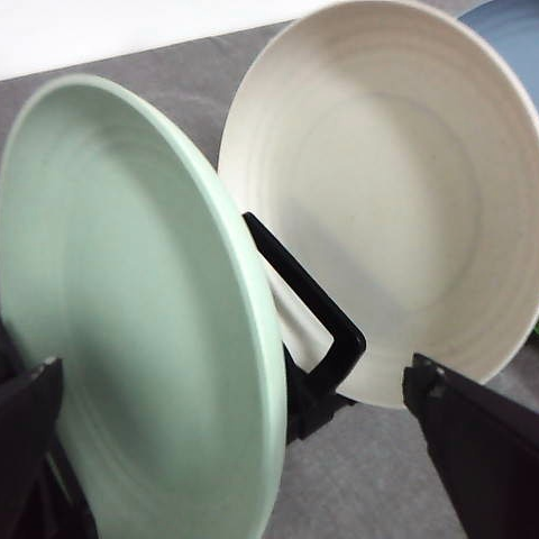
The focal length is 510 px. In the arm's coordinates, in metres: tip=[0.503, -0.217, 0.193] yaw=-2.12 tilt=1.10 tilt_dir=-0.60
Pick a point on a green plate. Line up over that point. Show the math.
Green plate: at (133, 280)
Spot straight below the gripper: (220, 468)
Error right in the image ≈ -0.041 m
Error up in the image ≈ 0.079 m
Image right, in the arm's axes = (cos(yaw), sin(yaw)) = (cos(-2.12), sin(-2.12)) = (-0.522, -0.853)
Image up, in the arm's axes = (-sin(yaw), cos(yaw)) = (0.853, -0.522)
Move = error right × image right + error up × image up = -0.041 × (-0.522, -0.853) + 0.079 × (0.853, -0.522) = (0.089, -0.006) m
Target = tip + move = (0.503, -0.217) + (0.089, -0.006) = (0.592, -0.223) m
Length of the move = √(0.089² + (-0.006)²) = 0.089 m
Lined up before moving (within 0.02 m)? 0.089 ≥ 0.02, so no
